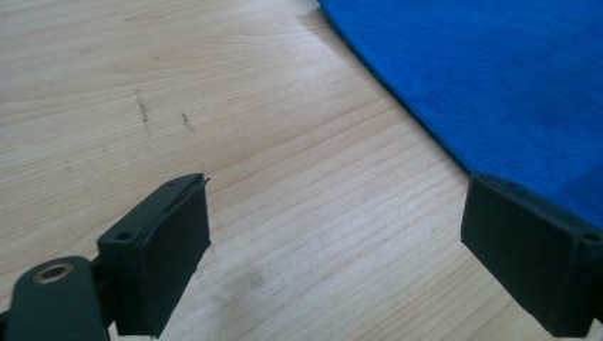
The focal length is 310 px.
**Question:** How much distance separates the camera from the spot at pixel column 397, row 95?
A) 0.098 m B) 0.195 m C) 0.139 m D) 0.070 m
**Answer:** B) 0.195 m

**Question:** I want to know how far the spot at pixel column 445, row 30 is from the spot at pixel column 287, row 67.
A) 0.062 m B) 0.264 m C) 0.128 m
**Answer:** C) 0.128 m

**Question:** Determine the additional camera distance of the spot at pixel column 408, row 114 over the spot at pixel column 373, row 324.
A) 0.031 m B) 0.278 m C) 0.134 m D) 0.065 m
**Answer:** D) 0.065 m

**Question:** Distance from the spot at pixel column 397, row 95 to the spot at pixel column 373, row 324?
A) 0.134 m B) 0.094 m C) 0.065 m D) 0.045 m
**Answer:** A) 0.134 m

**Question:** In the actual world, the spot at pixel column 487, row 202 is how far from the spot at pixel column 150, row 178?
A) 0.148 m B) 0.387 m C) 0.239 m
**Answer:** A) 0.148 m

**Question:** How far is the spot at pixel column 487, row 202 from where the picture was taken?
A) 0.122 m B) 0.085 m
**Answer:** B) 0.085 m

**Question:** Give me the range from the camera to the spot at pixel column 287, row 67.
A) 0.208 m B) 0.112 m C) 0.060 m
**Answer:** A) 0.208 m

